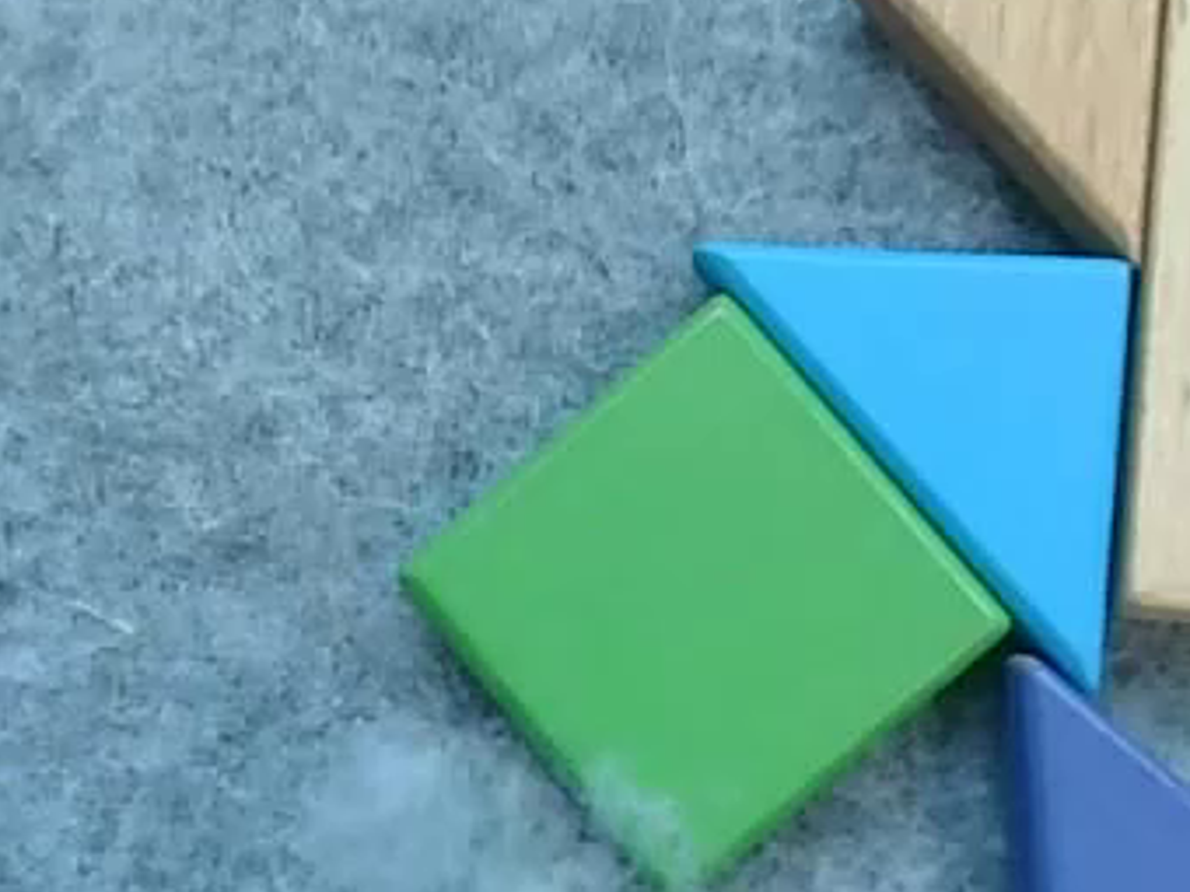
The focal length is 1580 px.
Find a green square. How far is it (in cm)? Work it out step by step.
Pixel: (694, 596)
Endpoints: (535, 745), (867, 460)
Apparent size = √((867 - 535)² + (745 - 460)²) = 438 px
Real size ≈ 3.4 cm
Depth = focal length × real size / apparent size = 1580 × 3.4 / 438 = 12.3 cm
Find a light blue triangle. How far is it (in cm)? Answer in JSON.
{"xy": [974, 369], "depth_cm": 12.1}
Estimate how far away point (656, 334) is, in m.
0.132
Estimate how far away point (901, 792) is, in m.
0.128
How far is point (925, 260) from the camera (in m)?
0.122
